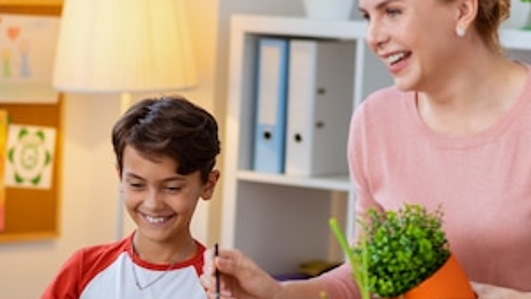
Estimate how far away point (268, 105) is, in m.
4.398
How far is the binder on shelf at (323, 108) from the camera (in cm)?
435.5
